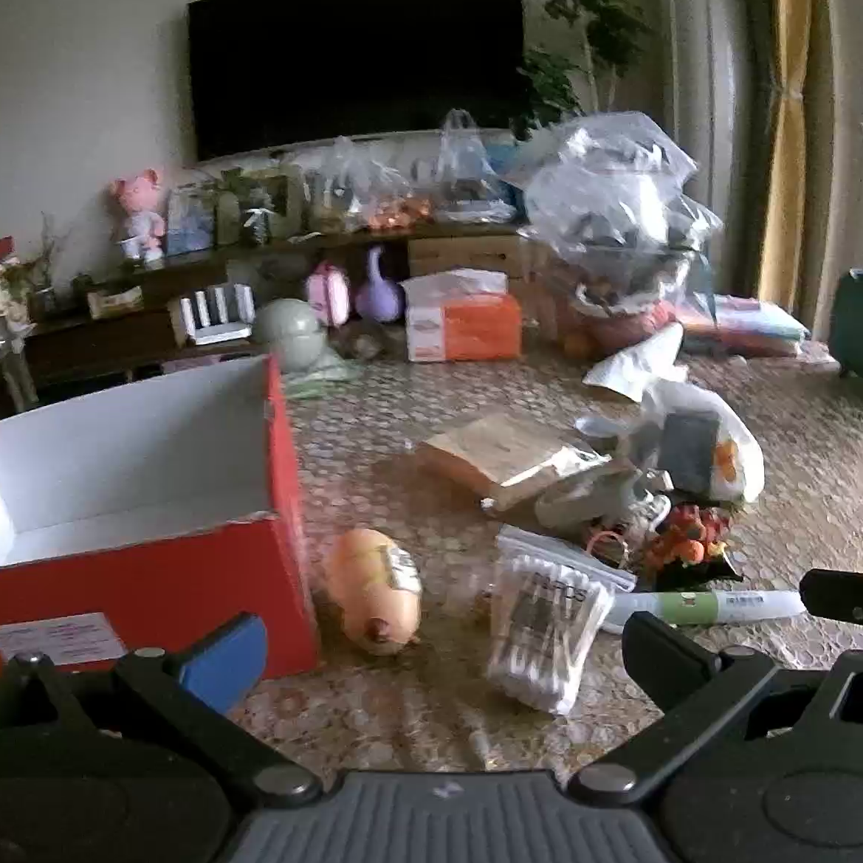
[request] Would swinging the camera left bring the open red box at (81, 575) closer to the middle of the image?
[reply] yes
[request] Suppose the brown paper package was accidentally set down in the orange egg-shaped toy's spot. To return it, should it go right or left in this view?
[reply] right
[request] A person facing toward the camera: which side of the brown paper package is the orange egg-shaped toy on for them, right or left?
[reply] right
